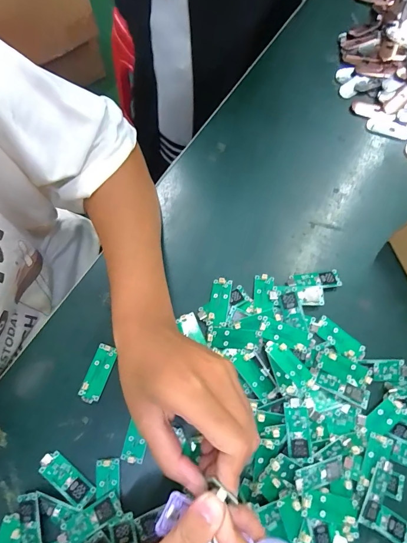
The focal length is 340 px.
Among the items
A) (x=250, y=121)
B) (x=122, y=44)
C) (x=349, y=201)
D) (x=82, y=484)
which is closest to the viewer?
(x=82, y=484)

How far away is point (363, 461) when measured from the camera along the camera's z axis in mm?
290

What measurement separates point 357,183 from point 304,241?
9.5cm

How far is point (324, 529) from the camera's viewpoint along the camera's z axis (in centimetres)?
26.6

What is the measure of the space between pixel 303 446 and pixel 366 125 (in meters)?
0.349

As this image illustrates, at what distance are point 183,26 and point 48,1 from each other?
38.51 inches

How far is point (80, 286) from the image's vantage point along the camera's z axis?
0.334 meters

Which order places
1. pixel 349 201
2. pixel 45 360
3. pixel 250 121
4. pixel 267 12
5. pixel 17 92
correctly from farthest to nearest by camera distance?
pixel 267 12 → pixel 250 121 → pixel 349 201 → pixel 45 360 → pixel 17 92

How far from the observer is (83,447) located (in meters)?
0.297

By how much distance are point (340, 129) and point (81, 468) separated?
1.427ft

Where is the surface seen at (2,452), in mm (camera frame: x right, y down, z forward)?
(-175, 157, 295)

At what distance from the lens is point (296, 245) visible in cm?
35.4

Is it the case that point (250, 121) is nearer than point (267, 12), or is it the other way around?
point (250, 121)

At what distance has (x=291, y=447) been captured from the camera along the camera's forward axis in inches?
11.07

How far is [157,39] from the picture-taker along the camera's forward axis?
17.33 inches

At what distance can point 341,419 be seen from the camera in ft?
0.982

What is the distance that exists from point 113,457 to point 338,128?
414 mm

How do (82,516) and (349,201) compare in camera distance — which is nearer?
(82,516)

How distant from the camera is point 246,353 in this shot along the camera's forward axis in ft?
1.027

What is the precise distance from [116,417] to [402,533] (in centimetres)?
25.3

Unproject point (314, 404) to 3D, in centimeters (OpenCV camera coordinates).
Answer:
(9.6, 11.5, 29.5)

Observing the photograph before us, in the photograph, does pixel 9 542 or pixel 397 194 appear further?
pixel 397 194

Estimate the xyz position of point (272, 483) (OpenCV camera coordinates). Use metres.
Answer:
(0.056, 0.172, 0.277)
